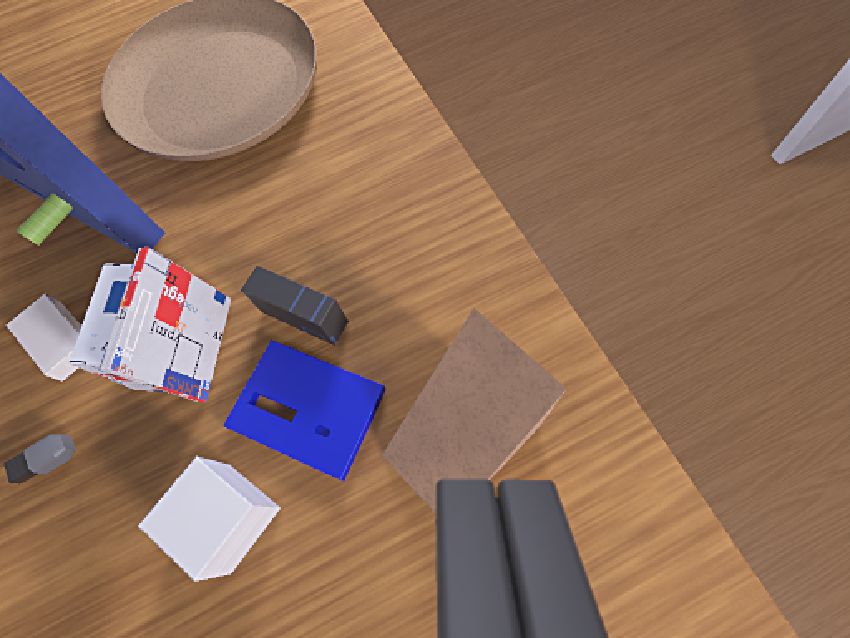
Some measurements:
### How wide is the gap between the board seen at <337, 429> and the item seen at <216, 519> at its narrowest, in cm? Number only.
2.0

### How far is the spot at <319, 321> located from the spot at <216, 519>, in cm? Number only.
12.5

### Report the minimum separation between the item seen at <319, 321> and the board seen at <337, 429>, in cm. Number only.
1.5

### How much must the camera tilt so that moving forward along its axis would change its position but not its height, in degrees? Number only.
67

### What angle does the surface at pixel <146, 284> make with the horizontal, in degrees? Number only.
74

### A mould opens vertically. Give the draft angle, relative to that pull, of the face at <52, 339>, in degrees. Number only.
90

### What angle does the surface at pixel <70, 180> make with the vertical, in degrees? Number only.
0

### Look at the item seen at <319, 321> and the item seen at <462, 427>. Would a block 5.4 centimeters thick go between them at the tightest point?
yes

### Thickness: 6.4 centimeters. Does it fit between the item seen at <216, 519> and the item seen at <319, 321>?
yes

